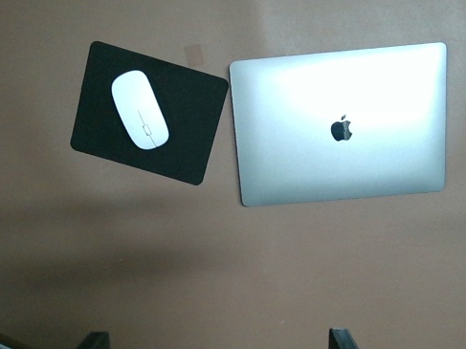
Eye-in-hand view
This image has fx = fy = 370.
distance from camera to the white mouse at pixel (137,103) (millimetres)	520
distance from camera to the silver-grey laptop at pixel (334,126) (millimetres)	535
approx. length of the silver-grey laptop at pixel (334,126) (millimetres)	302
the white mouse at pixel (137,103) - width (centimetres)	5
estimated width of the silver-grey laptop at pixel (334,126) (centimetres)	21
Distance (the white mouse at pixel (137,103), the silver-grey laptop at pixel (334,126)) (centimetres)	28
